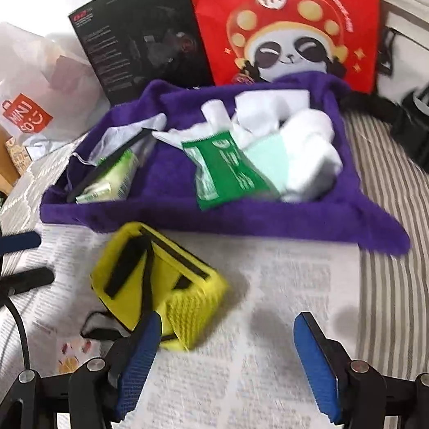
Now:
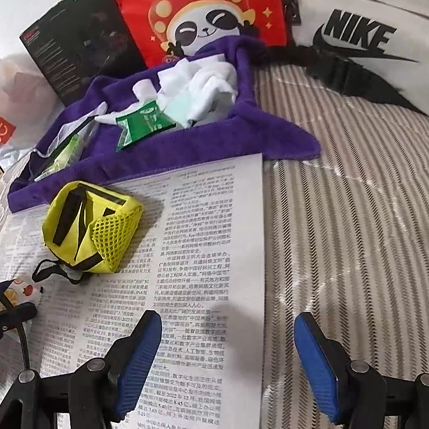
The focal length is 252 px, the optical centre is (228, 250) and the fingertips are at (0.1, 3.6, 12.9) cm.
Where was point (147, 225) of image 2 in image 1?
[228, 304]
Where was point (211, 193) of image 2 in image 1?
[306, 284]
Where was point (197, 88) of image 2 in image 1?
[297, 144]
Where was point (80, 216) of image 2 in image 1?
[145, 273]
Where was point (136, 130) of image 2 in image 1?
[218, 177]
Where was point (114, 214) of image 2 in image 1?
[196, 290]
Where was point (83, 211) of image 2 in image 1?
[149, 268]
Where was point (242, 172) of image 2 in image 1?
[340, 267]
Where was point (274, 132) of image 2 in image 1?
[376, 224]
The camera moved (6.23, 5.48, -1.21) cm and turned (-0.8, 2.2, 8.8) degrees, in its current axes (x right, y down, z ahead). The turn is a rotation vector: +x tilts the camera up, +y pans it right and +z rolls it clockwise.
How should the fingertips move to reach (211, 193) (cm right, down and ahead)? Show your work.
Match in image 1: (306, 284)
Lens distortion: small
With the camera's turn undone = (306, 284) rotated by (0.8, -2.2, -8.8) degrees = (299, 269)
Shift in x = 299 − 211 = 88 px
Pixels from centre = 299 − 228 = 71 px
Depth = (focal length × move right − pixels from centre × move ahead) / shift = (252 × 6.23 − 71 × (-1.21)) / 88 = (1569.96 − (-85.91)) / 88 = 1655.87 / 88 = 18.8 cm
Right of the camera = (x − centre x) × depth / focal length = (211 − 228) × 18.8 / 252 = -1.3 cm
Down from the camera = (y − centre y) × depth / focal length = (193 − 250) × 18.8 / 252 = -4.3 cm
Offset = (right, down, depth) − fingertips = (-1.3, -4.3, 18.8) − (0.1, 3.6, 12.9) = (-1.4, -7.9, 5.9) cm
Between the fingers? no
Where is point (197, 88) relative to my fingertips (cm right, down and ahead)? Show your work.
Match in image 1: (297, 144)
Lens distortion: too large to triangulate
Depth ≈ 19.5 cm
Right of the camera ≈ -2.8 cm
Down from the camera ≈ -14.8 cm
Offset = (right, down, depth) − fingertips = (-2.8, -14.8, 19.5) − (0.1, 3.6, 12.9) = (-2.9, -18.4, 6.6) cm
Between the fingers? no
